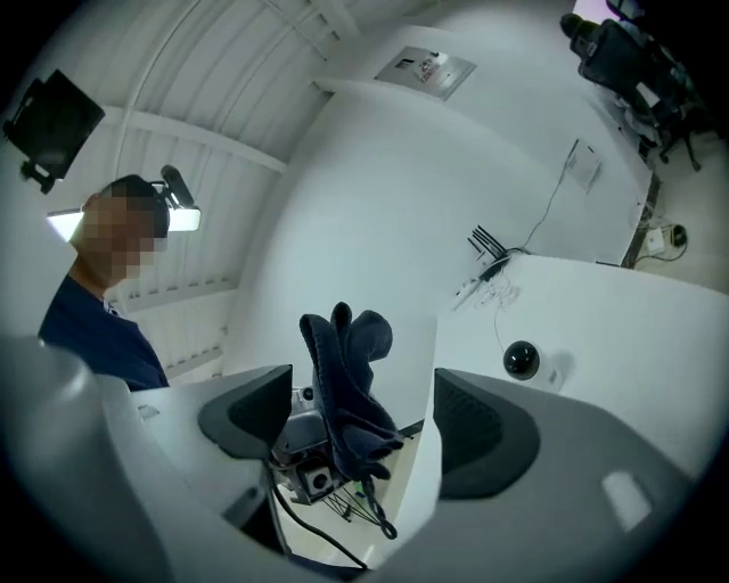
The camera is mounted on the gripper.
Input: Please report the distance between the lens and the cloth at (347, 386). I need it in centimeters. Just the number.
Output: 8.5
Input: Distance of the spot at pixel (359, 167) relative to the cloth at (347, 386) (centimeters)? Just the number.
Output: 144.3
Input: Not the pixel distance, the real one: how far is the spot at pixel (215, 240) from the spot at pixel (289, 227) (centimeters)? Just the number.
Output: 91.8
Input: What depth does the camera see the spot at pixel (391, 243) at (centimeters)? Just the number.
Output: 119.4
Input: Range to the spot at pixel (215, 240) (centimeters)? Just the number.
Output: 152.2
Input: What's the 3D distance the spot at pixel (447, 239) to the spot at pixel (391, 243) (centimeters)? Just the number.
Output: 38.1
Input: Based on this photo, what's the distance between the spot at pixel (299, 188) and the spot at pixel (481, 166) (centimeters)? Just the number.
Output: 146.3
